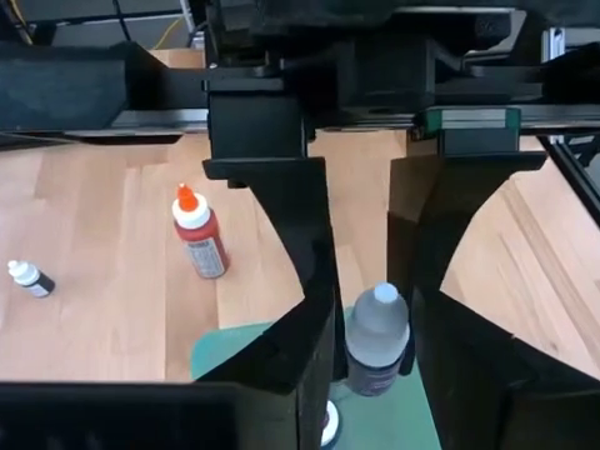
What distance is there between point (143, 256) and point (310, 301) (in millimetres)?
374

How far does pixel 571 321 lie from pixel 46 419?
0.44 meters

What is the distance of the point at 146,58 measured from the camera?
10.8 cm

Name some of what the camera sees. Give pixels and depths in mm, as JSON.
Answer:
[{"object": "small dark-bodied bottle", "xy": [30, 278], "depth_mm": 383}, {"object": "pale cap", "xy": [375, 336], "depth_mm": 106}, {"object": "orange bottle", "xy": [195, 234], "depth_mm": 346}]

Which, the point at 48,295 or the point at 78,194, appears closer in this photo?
the point at 48,295

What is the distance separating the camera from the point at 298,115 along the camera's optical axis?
4.24 inches

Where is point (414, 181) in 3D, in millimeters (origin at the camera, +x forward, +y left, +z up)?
(127, -37, 14)

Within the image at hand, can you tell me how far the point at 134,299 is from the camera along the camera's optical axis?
1.308 ft

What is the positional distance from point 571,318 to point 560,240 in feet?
0.30

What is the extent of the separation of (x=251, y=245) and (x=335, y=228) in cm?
9.0

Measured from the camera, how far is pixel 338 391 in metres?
0.34

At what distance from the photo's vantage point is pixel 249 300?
15.46 inches

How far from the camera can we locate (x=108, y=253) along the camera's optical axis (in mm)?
430

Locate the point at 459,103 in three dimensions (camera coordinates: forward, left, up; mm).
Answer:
(112, -46, 35)

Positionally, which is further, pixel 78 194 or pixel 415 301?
pixel 78 194

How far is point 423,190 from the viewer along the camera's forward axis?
0.12 m

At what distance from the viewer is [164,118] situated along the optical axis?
0.11 m

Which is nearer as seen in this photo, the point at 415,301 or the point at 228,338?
the point at 415,301
